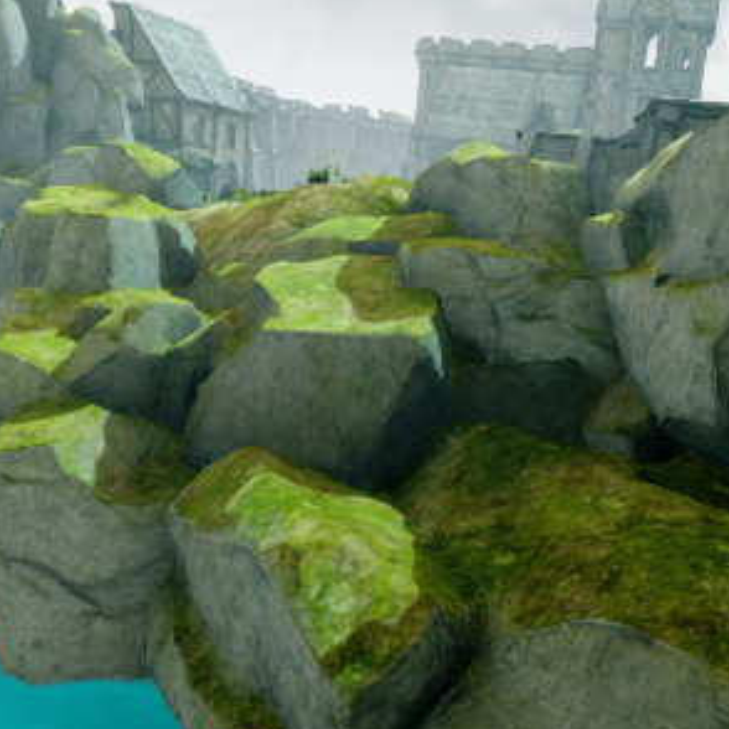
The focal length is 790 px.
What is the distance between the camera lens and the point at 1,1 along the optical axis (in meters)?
46.3

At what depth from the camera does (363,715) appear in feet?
28.7

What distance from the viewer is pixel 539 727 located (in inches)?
338

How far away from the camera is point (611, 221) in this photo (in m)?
15.5

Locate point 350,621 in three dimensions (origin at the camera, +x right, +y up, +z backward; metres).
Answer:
(-0.10, -2.99, -9.39)

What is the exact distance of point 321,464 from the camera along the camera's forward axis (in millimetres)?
14074

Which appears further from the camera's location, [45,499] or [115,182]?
[115,182]

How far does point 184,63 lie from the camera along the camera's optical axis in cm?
6299

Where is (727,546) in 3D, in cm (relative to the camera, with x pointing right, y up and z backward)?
(452, -228, -914)

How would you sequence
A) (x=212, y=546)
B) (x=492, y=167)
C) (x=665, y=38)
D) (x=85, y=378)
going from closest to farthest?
(x=212, y=546) → (x=85, y=378) → (x=492, y=167) → (x=665, y=38)

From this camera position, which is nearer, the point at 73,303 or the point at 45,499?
the point at 45,499

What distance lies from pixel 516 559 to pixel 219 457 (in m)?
7.05

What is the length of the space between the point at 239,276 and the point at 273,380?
556 cm

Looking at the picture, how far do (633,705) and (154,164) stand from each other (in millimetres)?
24901

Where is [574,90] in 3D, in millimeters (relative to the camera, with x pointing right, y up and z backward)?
(18849, 24412, -69046)

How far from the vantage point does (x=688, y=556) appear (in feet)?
29.8

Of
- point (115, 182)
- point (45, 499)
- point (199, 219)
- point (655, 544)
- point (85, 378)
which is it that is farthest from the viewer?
point (115, 182)

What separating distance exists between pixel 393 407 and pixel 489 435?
1726 millimetres

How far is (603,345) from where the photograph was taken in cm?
1467

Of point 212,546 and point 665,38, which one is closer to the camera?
point 212,546

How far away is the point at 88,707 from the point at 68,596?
2.44 metres

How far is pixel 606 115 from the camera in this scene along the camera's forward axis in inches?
2661

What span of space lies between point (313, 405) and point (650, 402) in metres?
5.86
